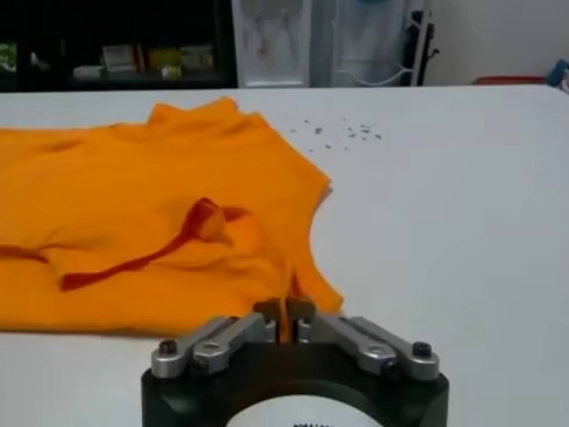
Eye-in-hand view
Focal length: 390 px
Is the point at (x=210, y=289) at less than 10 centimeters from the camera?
No
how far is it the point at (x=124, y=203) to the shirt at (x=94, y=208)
2.7 centimeters
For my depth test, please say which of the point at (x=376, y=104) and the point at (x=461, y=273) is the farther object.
The point at (x=376, y=104)
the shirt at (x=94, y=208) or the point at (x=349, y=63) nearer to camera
The shirt at (x=94, y=208)
